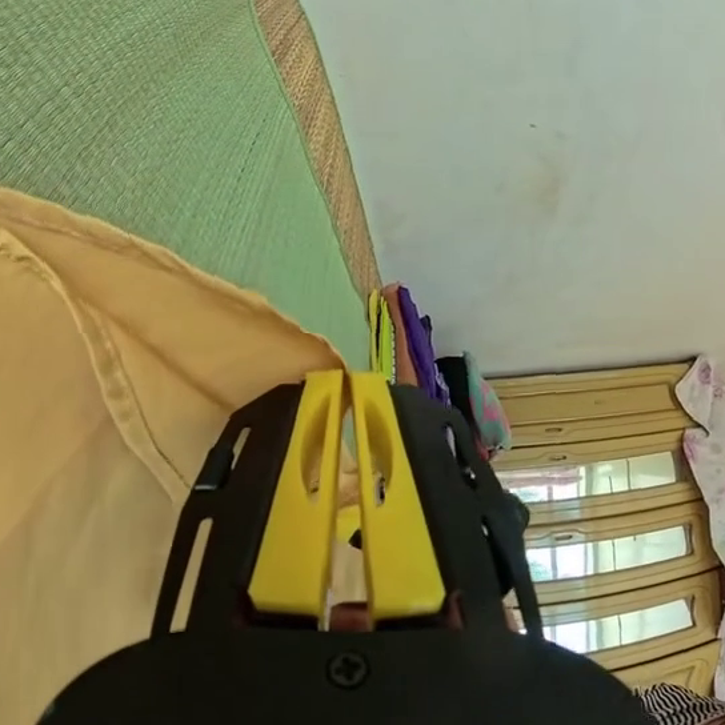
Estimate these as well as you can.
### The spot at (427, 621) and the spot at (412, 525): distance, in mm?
20 millimeters

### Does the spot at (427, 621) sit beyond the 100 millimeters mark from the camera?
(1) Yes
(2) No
(2)

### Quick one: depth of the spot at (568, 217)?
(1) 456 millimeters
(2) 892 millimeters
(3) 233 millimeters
(2)

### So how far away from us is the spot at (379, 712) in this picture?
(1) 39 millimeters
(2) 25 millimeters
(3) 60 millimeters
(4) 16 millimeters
(1)

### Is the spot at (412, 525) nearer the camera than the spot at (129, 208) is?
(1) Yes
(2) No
(1)

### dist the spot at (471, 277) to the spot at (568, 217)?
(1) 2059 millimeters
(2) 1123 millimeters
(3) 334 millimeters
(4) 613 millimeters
(3)

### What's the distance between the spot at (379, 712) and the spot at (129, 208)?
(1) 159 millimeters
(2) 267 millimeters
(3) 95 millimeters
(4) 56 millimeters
(2)

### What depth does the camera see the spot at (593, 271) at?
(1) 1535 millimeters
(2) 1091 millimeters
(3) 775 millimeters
(2)

